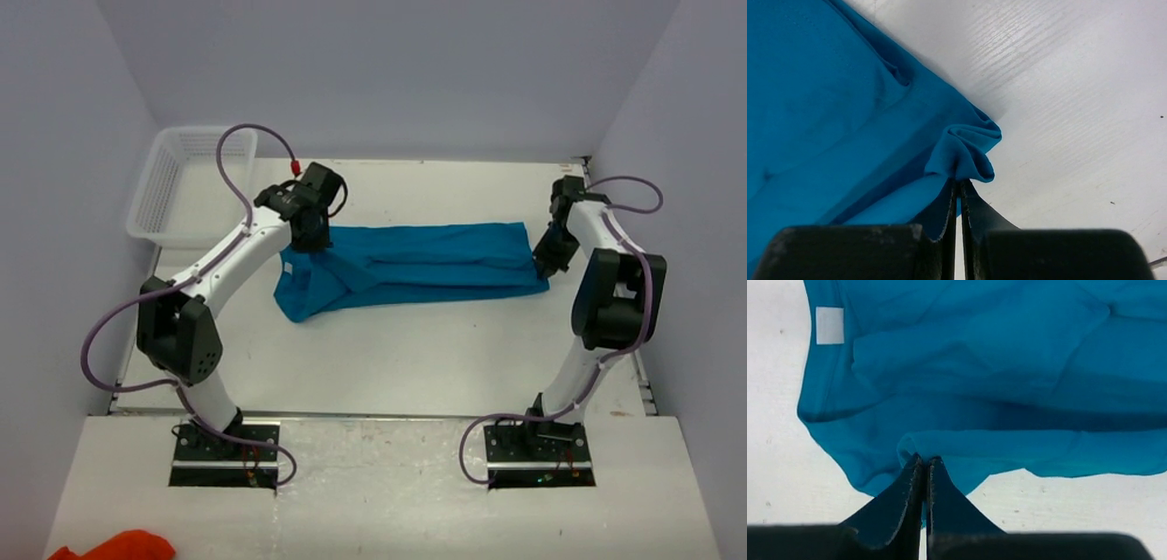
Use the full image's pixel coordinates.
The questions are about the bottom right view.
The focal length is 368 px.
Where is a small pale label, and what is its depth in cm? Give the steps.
Location: (829, 326)
Opposite edges: (830, 307), (830, 344)
Apparent size = 344 - 307 = 37 px
Actual size ≈ 2.6 cm
Depth = focal length * actual size / apparent size = 368 * 2.6 / 37 = 25.9 cm
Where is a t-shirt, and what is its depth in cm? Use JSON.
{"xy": [1031, 330], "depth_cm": 25.4}
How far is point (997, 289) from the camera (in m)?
0.256
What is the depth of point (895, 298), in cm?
26.3
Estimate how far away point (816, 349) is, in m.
0.273
